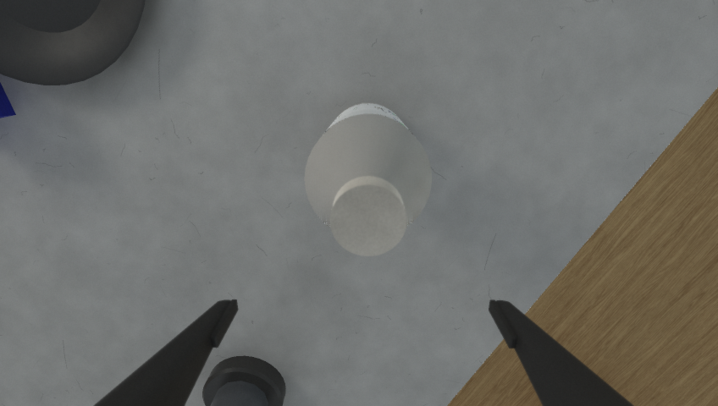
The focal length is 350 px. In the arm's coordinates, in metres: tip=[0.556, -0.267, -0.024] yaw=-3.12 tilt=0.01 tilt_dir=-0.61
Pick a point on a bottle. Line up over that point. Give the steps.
Bottle: pixel (367, 199)
Where the gripper would land: (364, 237)
Offset right in the image ≈ 0.002 m
Offset up in the image ≈ 0.037 m
Image right, in the arm's axes = (cos(yaw), sin(yaw)) = (cos(-3.12), sin(-3.12)) = (-1.000, -0.022)
Image up, in the arm's axes = (-sin(yaw), cos(yaw)) = (0.022, -1.000)
Move = offset right × image right + offset up × image up = 0.002 × (-1.000, -0.022) + 0.037 × (0.022, -1.000) = (-0.001, -0.037) m
New position = tip + move = (0.556, -0.267) + (-0.001, -0.037) = (0.555, -0.304) m
Distance to move = √((-0.001)² + (-0.037)²) = 0.037 m
Lined up already (within 0.02 m)? 0.037 ≥ 0.02, so no
